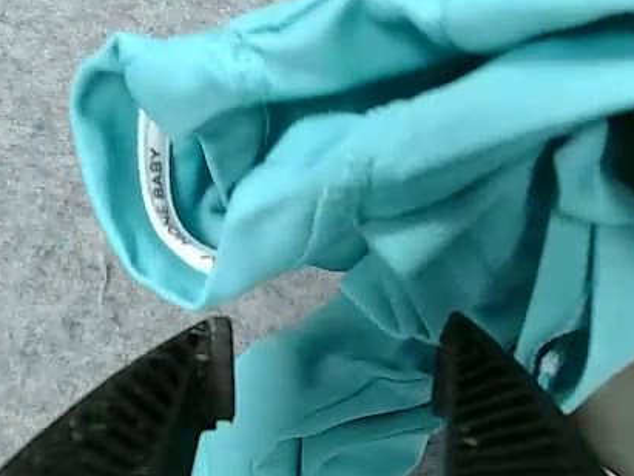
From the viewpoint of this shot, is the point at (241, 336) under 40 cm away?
Yes.

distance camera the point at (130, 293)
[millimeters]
304 mm.

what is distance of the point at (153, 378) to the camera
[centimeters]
11.3 cm.

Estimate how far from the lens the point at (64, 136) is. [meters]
0.327 m.

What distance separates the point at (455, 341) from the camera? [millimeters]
125 mm.

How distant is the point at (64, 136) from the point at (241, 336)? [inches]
5.1 in.

